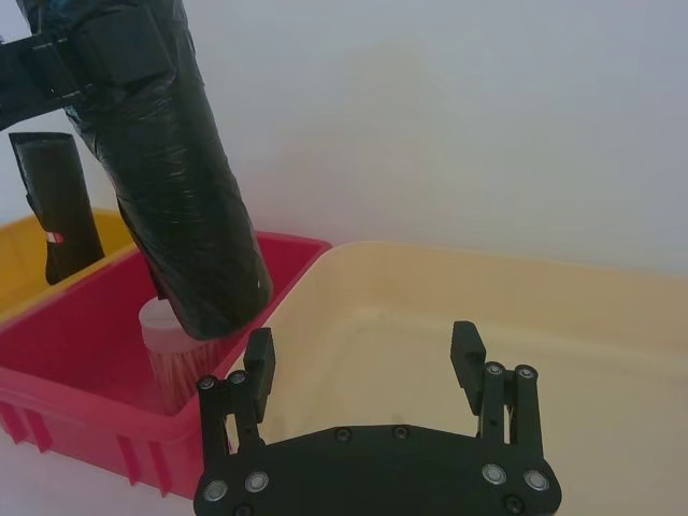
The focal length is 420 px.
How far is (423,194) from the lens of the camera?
40.2 cm

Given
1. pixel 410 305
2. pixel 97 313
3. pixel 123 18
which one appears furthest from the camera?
pixel 410 305

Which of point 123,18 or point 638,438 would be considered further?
point 638,438

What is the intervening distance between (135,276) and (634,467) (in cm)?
42.3

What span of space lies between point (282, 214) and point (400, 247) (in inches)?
5.64

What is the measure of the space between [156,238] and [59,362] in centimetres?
24.6

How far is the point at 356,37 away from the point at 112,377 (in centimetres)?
34.6

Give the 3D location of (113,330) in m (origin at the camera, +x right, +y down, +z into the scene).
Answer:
(-0.208, 0.065, 0.375)

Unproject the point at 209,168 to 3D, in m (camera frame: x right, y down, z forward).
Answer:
(-0.051, -0.033, 0.156)

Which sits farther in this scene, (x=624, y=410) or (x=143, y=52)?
(x=624, y=410)

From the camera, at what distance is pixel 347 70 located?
368 millimetres

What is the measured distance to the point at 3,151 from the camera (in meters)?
0.550

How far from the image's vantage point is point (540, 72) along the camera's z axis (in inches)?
12.42

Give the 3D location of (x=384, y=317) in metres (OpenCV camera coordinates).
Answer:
(0.038, 0.059, 0.420)

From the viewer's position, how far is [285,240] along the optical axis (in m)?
0.414

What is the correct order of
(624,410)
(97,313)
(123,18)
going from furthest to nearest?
(97,313)
(624,410)
(123,18)

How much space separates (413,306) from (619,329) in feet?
0.593

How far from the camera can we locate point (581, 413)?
31.7 centimetres

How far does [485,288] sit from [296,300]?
0.583 feet

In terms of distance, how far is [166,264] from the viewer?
0.164 m

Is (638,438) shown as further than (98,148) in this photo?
Yes

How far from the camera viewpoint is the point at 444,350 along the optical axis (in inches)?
15.00

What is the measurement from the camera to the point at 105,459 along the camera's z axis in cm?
26.0
